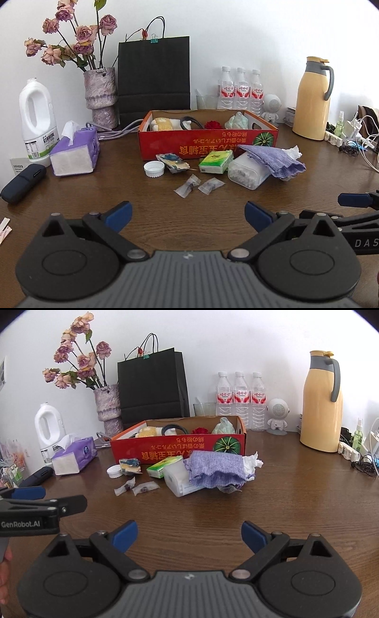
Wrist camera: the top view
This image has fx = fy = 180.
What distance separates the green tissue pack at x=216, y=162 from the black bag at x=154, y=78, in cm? 38.6cm
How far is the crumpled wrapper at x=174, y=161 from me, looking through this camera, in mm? 349mm
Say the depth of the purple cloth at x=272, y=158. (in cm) 28.8cm
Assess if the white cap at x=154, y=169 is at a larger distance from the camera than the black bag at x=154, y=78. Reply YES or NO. NO
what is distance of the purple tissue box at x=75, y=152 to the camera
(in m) 0.313m
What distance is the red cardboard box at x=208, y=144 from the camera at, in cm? 38.7cm
